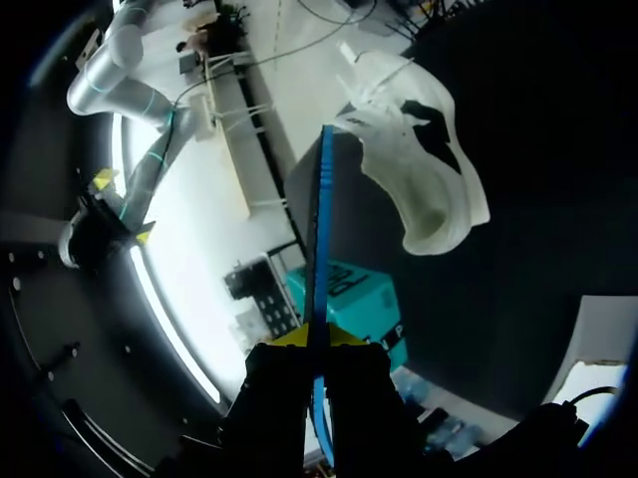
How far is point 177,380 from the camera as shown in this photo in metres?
2.153

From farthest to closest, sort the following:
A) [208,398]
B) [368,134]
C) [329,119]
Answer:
[208,398] > [329,119] > [368,134]

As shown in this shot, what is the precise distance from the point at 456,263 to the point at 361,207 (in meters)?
0.241

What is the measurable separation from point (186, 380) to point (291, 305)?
2.133m

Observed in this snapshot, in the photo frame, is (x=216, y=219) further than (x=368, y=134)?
Yes

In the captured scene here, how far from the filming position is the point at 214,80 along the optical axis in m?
2.602

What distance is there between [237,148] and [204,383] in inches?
144.56

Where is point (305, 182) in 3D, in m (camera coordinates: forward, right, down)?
(0.663, -0.046, -0.200)

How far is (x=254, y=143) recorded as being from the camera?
3015 millimetres

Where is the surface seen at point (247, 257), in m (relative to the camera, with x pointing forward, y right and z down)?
(2.947, -1.051, 0.191)

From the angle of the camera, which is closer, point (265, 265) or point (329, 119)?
point (329, 119)

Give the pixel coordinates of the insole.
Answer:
(319, 250)

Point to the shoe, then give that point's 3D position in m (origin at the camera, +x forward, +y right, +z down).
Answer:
[419,160], at (0.176, 0.096, -0.081)

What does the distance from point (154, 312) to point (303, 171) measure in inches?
108.23

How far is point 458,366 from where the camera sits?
330 mm

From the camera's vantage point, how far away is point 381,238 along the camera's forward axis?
43.8 centimetres

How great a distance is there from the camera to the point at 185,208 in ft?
8.481

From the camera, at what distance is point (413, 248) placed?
0.670 feet

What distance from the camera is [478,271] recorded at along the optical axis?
24.7 cm
